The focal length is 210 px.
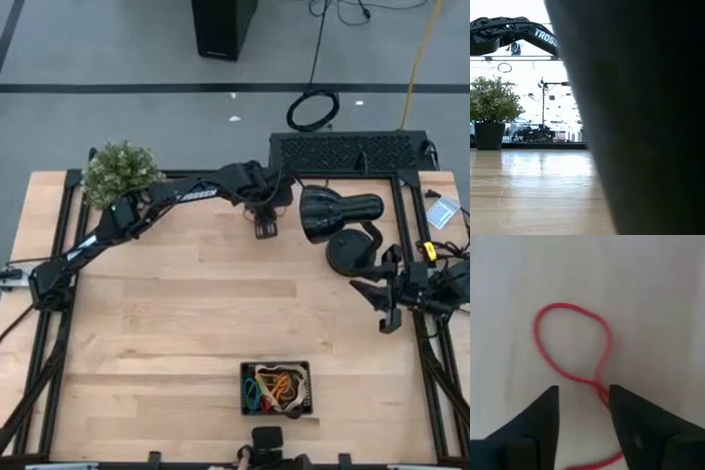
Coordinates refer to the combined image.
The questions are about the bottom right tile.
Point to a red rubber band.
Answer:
(571,342)

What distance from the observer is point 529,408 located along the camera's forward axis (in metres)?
0.076

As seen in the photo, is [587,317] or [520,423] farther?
[587,317]

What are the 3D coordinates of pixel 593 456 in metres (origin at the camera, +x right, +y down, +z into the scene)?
(0.003, 0.056, 0.113)

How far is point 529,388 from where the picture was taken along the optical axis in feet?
0.380

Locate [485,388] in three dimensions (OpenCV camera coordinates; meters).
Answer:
(-0.060, 0.021, 0.118)

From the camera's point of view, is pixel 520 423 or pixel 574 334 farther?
pixel 574 334

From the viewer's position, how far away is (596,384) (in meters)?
0.113

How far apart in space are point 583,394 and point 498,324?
63 millimetres

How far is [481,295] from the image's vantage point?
119 mm

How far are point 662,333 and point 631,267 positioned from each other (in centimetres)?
3.7

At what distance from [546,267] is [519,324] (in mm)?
35

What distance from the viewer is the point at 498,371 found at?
117 mm

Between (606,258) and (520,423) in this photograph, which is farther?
(606,258)

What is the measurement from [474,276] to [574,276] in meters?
0.061

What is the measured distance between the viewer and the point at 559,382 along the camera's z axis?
115 mm

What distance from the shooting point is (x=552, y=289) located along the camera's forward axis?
0.378 ft

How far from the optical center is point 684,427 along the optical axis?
66 mm
